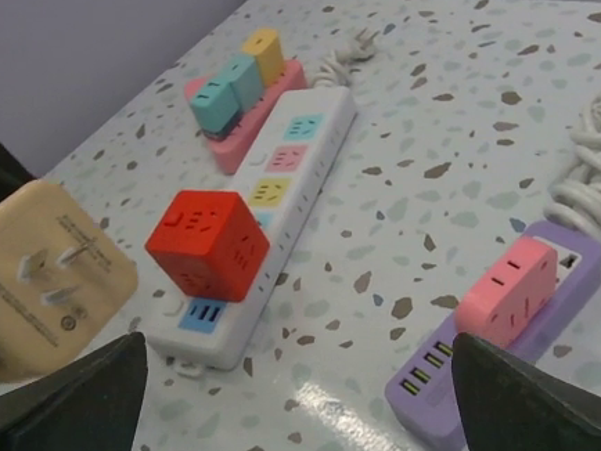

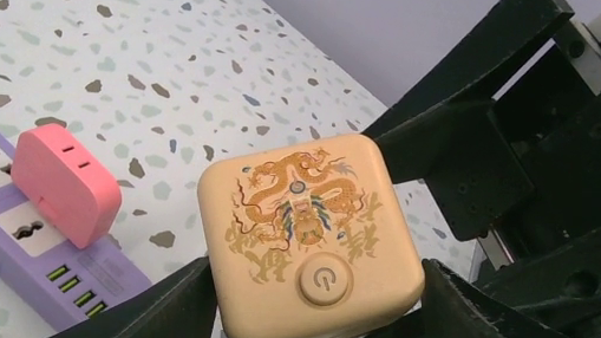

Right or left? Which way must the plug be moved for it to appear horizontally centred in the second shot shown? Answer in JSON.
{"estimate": "right"}
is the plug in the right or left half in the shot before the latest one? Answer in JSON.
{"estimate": "left"}
